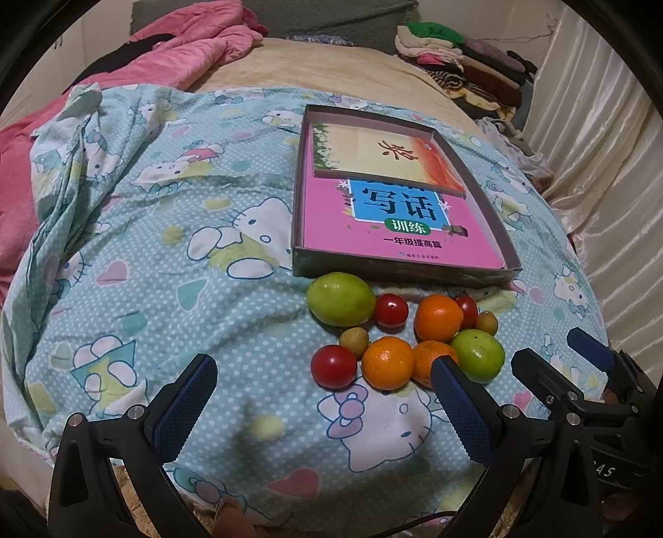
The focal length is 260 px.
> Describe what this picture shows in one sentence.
Black gripper fingers reach toward a group of green, orange, red and brown fruits lying on a blue cartoon-cat sheet, next to a shallow box holding books with Chinese writing.
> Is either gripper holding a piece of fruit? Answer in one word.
No
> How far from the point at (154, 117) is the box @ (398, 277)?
Approx. 16.6 inches.
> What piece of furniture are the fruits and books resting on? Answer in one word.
Bed
